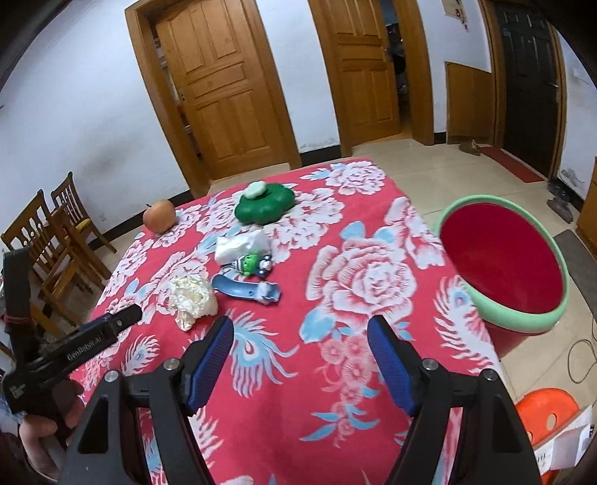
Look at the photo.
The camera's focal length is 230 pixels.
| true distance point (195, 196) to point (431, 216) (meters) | 1.84 |
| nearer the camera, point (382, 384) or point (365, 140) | point (382, 384) |
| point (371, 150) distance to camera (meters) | 1.84 |
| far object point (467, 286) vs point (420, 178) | point (420, 178) |
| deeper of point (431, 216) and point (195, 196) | point (195, 196) |
